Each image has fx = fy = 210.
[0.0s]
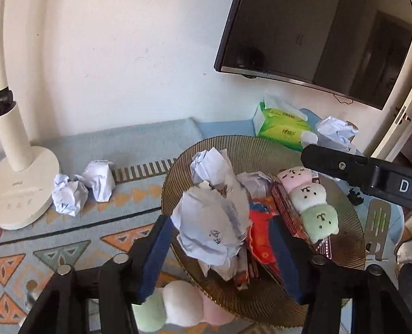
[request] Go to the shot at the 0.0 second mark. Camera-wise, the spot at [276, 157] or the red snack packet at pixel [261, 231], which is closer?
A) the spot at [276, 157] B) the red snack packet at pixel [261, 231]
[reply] B
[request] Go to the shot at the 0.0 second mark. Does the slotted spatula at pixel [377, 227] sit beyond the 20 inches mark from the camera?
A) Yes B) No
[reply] B
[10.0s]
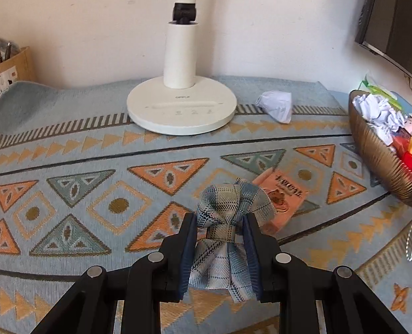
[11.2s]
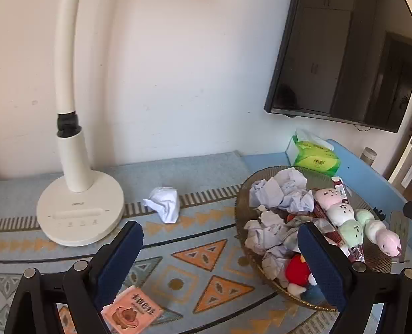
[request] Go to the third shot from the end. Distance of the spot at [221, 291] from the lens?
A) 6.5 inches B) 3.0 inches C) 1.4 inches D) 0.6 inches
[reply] A
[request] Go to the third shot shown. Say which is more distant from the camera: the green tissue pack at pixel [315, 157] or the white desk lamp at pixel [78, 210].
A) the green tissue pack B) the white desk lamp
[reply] A
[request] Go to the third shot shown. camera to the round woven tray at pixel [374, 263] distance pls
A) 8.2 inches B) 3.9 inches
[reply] A
